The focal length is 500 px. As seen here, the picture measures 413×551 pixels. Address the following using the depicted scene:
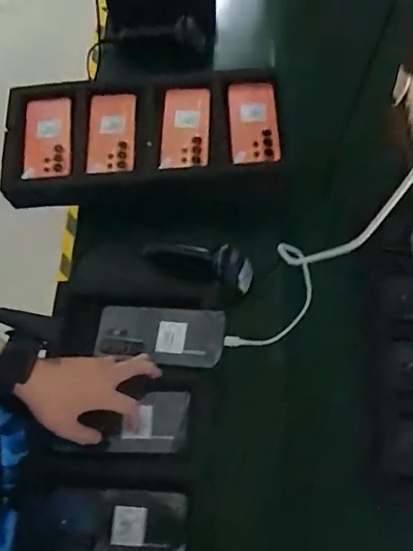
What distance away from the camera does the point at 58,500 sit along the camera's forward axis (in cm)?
56.8

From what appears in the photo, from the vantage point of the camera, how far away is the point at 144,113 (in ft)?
2.999

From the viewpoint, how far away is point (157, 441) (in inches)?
23.97

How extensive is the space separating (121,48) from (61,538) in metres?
0.942

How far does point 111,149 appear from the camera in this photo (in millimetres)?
857

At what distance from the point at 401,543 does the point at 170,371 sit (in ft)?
1.103

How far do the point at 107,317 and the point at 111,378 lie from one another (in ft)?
0.423

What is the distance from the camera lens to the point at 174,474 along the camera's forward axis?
595 millimetres

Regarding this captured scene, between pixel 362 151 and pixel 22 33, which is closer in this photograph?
pixel 362 151

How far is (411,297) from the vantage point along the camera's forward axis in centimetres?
79.9

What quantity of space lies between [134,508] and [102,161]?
0.542 metres

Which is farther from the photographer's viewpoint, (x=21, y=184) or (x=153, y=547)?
(x=21, y=184)

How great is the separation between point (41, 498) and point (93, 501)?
0.061 metres

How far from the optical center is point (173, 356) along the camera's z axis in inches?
25.32

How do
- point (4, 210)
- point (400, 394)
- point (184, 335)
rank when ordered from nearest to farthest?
point (184, 335) < point (400, 394) < point (4, 210)

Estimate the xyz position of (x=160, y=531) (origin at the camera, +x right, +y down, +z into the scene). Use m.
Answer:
(-0.054, 0.299, 0.567)

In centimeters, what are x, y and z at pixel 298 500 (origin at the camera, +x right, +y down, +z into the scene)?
(11.3, 27.7, 60.6)

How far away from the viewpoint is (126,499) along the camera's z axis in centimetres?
58.0

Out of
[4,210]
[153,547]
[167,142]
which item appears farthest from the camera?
[4,210]

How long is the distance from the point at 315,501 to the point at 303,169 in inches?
19.80

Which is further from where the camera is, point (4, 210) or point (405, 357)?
point (4, 210)

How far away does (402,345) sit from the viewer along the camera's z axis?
0.784m

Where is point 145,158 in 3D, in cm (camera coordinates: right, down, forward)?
(-10.2, -19.1, 84.7)
